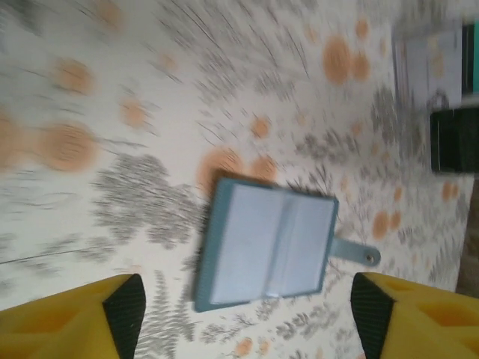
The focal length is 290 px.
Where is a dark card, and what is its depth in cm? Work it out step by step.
Pixel: (454, 138)
Endpoints: (454, 108), (454, 172)
Size in pixels = 172 - 108 = 64 px
Real size ~ 8.2 cm
Depth = focal length * real size / size in pixels = 290 * 8.2 / 64 = 37.2 cm
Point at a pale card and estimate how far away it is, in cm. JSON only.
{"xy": [430, 68], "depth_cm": 33.6}
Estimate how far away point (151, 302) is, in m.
0.207
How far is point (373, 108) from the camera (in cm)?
34.0
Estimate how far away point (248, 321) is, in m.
0.265
